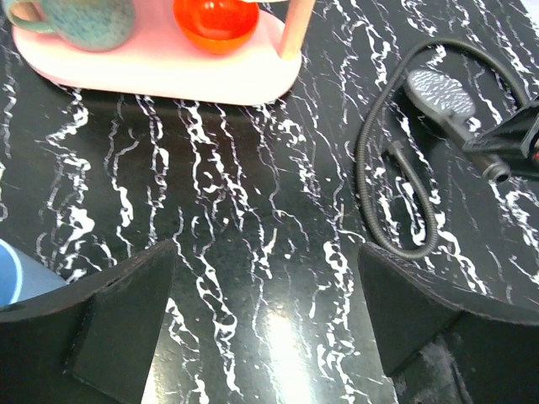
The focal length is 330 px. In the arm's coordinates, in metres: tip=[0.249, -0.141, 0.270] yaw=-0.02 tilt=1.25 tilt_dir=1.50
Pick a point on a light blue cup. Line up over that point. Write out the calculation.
Light blue cup: at (25, 279)
Going straight down, the gripper lands at: (235, 301)
Gap right in the picture: about -0.173 m
Gap up in the picture: about 0.000 m
Picture right, in the arm's axes = (cos(yaw), sin(yaw)) = (cos(-0.02), sin(-0.02)) = (1.000, -0.020)
Picture up, in the arm's axes = (-sin(yaw), cos(yaw)) = (0.020, 1.000)
Move = gap right * picture right + gap up * picture up = -0.173 * (1.000, -0.020) + 0.000 * (0.020, 1.000) = (-0.173, 0.003) m
New position = tip + move = (0.249, -0.141) + (-0.173, 0.003) = (0.076, -0.138) m
Length of the move = sqrt((-0.173)^2 + 0.003^2) = 0.173 m
Lined up already (within 0.02 m)? 0.173 >= 0.02, so no
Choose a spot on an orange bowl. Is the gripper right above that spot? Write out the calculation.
Orange bowl: at (217, 25)
Going straight down, the gripper lands at: (235, 301)
Gap right in the picture: about -0.048 m
Gap up in the picture: about 0.365 m
Picture right, in the arm's axes = (cos(yaw), sin(yaw)) = (cos(-0.02), sin(-0.02)) = (1.000, -0.020)
Picture up, in the arm's axes = (-sin(yaw), cos(yaw)) = (0.020, 1.000)
Move = gap right * picture right + gap up * picture up = -0.048 * (1.000, -0.020) + 0.365 * (0.020, 1.000) = (-0.041, 0.366) m
New position = tip + move = (0.249, -0.141) + (-0.041, 0.366) = (0.208, 0.225) m
Length of the move = sqrt((-0.041)^2 + 0.366^2) = 0.368 m
Lined up (within 0.02 m)? 0.368 >= 0.02, so no
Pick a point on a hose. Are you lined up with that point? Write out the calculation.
Hose: at (429, 246)
Going straight down, the gripper lands at: (235, 301)
Gap right in the picture: about 0.259 m
Gap up in the picture: about 0.077 m
Picture right, in the arm's axes = (cos(yaw), sin(yaw)) = (cos(-0.02), sin(-0.02)) = (1.000, -0.020)
Picture up, in the arm's axes = (-sin(yaw), cos(yaw)) = (0.020, 1.000)
Move = gap right * picture right + gap up * picture up = 0.259 * (1.000, -0.020) + 0.077 * (0.020, 1.000) = (0.261, 0.072) m
New position = tip + move = (0.249, -0.141) + (0.261, 0.072) = (0.510, -0.069) m
Length of the move = sqrt(0.261^2 + 0.072^2) = 0.271 m
Lined up (within 0.02 m)? 0.271 >= 0.02, so no
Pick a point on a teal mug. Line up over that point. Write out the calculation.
Teal mug: at (96, 25)
Going straight down, the gripper lands at: (235, 301)
Gap right in the picture: about -0.190 m
Gap up in the picture: about 0.308 m
Picture right, in the arm's axes = (cos(yaw), sin(yaw)) = (cos(-0.02), sin(-0.02)) = (1.000, -0.020)
Picture up, in the arm's axes = (-sin(yaw), cos(yaw)) = (0.020, 1.000)
Move = gap right * picture right + gap up * picture up = -0.190 * (1.000, -0.020) + 0.308 * (0.020, 1.000) = (-0.184, 0.312) m
New position = tip + move = (0.249, -0.141) + (-0.184, 0.312) = (0.065, 0.171) m
Length of the move = sqrt((-0.184)^2 + 0.312^2) = 0.362 m
Lined up already (within 0.02 m)? 0.362 >= 0.02, so no
